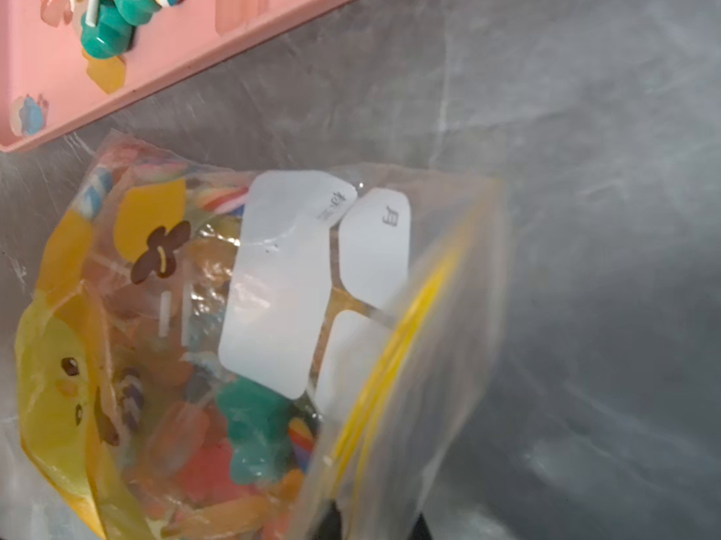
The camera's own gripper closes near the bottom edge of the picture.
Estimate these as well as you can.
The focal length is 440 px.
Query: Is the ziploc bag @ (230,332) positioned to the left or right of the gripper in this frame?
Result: left
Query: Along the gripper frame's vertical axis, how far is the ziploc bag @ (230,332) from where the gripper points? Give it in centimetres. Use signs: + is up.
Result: 1.9
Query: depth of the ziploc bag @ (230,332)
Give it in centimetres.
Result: 12.3
